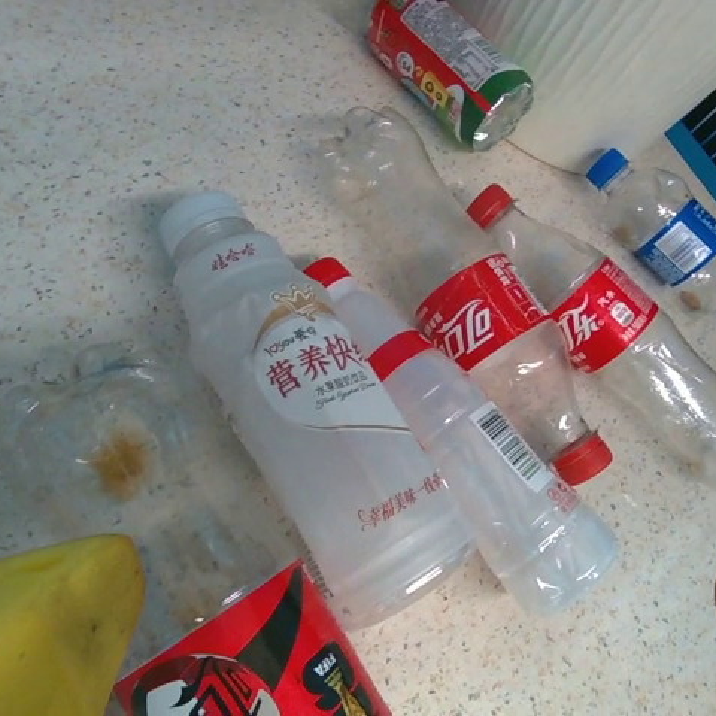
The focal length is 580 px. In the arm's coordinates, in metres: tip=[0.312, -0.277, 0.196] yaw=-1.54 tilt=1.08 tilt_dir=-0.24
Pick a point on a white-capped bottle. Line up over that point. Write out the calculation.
White-capped bottle: pixel (300, 431)
Going straight down, the gripper lands at: (270, 633)
Error right in the picture ≈ 0.003 m
Error up in the picture ≈ 0.072 m
Picture right, in the arm's axes = (cos(yaw), sin(yaw)) = (cos(-1.54), sin(-1.54)) = (0.031, -1.000)
Picture up, in the arm's axes = (-sin(yaw), cos(yaw)) = (1.000, 0.031)
Move = error right · picture right + error up · picture up = 0.003 · (0.031, -1.000) + 0.072 · (1.000, 0.031) = (0.072, -0.001) m
Target = tip + move = (0.312, -0.277) + (0.072, -0.001) = (0.384, -0.278) m
Length of the move = √(0.072² + (-0.001)²) = 0.072 m
Lined up already (within 0.02 m)? 0.072 ≥ 0.02, so no
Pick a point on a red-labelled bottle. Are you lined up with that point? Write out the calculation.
Red-labelled bottle: pixel (242, 666)
Going straight down, the gripper lands at: (270, 633)
Error right in the picture ≈ -0.006 m
Error up in the picture ≈ -0.009 m
Picture right, in the arm's axes = (cos(yaw), sin(yaw)) = (cos(-1.54), sin(-1.54)) = (0.031, -1.000)
Picture up, in the arm's axes = (-sin(yaw), cos(yaw)) = (1.000, 0.031)
Move = error right · picture right + error up · picture up = -0.006 · (0.031, -1.000) + (-0.009) · (1.000, 0.031) = (-0.009, 0.006) m
Target = tip + move = (0.312, -0.277) + (-0.009, 0.006) = (0.303, -0.271) m
Length of the move = √((-0.009)² + 0.006²) = 0.011 m
Lined up (within 0.02 m)? 0.011 < 0.02, so yes
